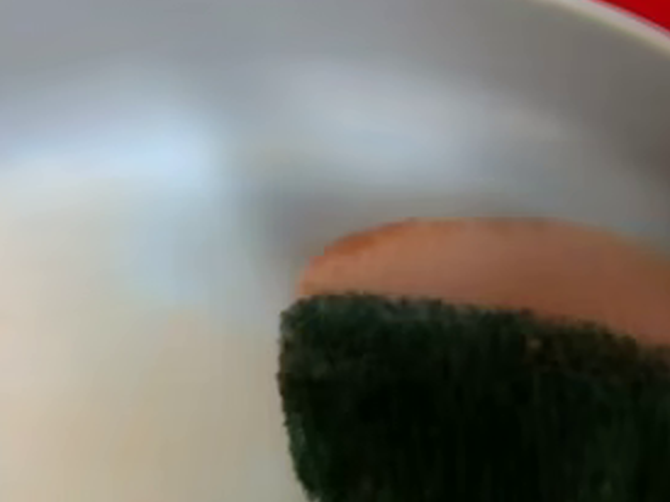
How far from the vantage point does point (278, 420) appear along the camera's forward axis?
0.092 metres

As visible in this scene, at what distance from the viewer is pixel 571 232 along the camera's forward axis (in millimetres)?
95

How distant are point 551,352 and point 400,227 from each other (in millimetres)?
28

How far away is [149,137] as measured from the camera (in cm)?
8.4

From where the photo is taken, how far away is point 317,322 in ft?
0.253

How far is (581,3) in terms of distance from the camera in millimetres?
91

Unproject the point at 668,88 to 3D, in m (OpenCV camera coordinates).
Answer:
(0.040, -0.020, 0.091)

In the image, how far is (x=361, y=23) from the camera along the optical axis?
0.084m

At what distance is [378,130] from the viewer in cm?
8.8

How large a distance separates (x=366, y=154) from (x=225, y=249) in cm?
1.8

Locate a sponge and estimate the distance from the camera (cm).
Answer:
(529, 439), 6.9 cm

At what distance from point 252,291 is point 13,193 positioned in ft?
0.081

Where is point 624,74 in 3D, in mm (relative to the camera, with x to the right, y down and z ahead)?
(34, -21, 90)

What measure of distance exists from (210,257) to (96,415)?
0.069ft

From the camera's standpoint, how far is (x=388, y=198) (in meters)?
0.091
